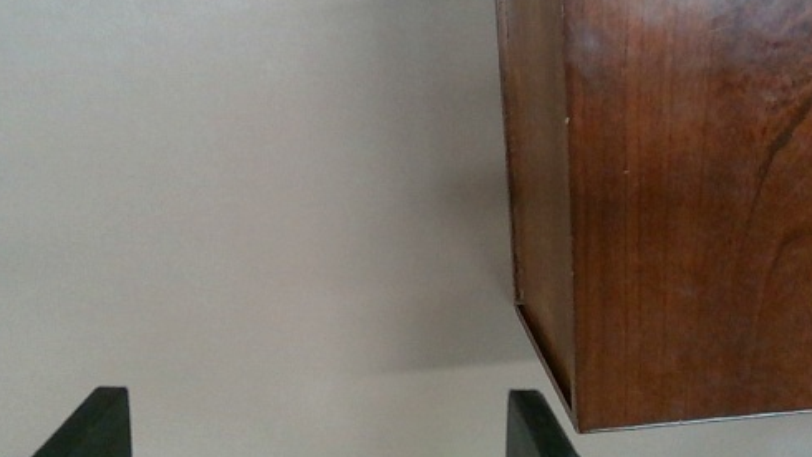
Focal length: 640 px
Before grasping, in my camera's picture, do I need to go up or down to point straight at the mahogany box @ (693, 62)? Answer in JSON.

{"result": "up"}

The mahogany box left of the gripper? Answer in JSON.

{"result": false}

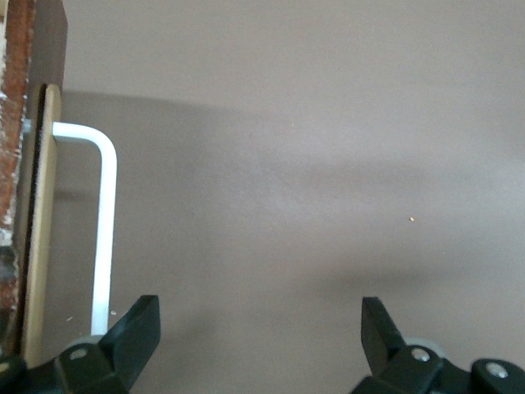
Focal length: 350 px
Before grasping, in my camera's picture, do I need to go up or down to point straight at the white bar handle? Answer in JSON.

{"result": "up"}

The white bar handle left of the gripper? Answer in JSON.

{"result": true}

